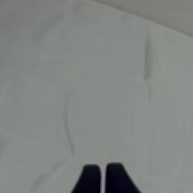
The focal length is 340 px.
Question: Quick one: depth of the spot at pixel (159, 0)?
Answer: Approximately 646 mm

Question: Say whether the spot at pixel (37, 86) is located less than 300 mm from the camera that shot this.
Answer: No

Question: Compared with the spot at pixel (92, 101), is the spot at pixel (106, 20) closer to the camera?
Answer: No

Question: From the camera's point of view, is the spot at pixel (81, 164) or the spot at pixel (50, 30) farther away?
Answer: The spot at pixel (50, 30)

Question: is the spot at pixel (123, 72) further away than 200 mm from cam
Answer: Yes

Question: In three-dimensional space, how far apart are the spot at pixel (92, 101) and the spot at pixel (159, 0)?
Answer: Approximately 308 mm

